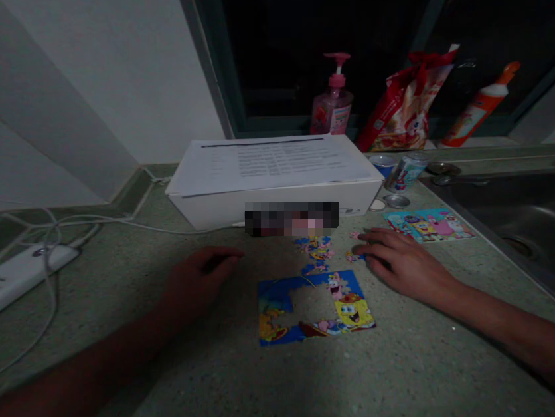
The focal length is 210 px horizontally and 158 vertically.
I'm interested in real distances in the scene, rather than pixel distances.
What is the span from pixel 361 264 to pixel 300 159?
0.270 metres

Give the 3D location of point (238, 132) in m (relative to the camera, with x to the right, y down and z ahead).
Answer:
(-0.104, -0.273, 0.584)

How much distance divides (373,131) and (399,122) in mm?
70

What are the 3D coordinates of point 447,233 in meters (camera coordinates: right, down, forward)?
(0.332, 0.064, 0.362)

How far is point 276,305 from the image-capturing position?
28.8 centimetres

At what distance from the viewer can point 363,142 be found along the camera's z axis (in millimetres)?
579

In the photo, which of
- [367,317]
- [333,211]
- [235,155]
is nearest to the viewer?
[367,317]

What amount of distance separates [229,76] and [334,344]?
693 millimetres

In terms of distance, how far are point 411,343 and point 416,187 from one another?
416mm

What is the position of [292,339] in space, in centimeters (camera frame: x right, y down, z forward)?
(1.9, 21.9, 25.4)

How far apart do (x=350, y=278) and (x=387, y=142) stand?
0.448 m

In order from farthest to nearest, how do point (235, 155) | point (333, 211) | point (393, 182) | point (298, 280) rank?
point (393, 182) → point (235, 155) → point (333, 211) → point (298, 280)

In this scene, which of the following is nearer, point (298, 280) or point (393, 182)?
point (298, 280)

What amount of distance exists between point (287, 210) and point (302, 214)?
29 mm

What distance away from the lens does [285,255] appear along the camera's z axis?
35.4 cm

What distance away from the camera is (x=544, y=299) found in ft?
0.835

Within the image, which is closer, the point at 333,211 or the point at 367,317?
the point at 367,317

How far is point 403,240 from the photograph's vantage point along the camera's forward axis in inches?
11.73

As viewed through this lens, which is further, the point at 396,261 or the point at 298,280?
the point at 298,280

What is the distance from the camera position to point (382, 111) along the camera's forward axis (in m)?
0.473

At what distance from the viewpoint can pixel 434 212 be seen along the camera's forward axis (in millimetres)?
410

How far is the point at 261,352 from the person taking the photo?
0.248 meters

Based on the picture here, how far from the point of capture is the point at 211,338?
0.262 m
